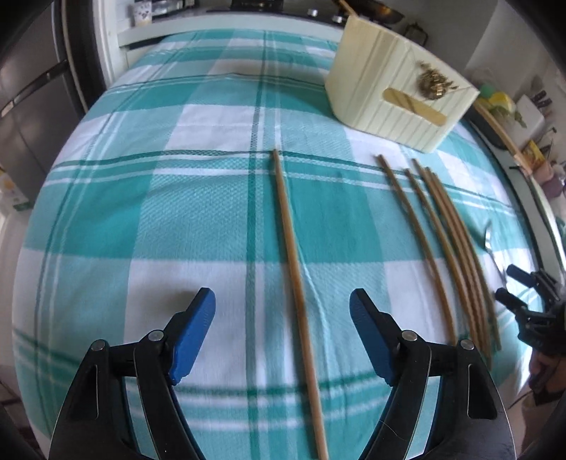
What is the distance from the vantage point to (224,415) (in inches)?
3.45

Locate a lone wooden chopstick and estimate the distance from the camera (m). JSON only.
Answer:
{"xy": [293, 255], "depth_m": 0.139}

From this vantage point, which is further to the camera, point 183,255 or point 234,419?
point 183,255

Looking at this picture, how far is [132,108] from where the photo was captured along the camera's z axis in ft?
0.601

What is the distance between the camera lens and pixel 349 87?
18.4 centimetres

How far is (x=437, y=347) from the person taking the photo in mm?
63

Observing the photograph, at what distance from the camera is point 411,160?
0.218m

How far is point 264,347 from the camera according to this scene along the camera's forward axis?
11.1 cm

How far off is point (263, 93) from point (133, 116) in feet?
0.514

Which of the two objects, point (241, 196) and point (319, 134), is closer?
point (241, 196)

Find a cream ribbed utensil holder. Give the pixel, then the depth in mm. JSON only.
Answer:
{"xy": [396, 103], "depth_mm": 178}

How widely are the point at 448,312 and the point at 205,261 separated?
0.194 m

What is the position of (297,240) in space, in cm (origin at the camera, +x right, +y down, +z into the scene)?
(1.1, 0.4, 14.5)

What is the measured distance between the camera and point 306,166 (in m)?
0.178

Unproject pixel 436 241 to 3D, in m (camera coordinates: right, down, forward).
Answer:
(0.147, 0.007, 0.169)

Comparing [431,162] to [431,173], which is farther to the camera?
[431,162]

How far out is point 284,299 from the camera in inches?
4.97

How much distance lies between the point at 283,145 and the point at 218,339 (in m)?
0.161

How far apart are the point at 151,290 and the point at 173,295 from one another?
15mm
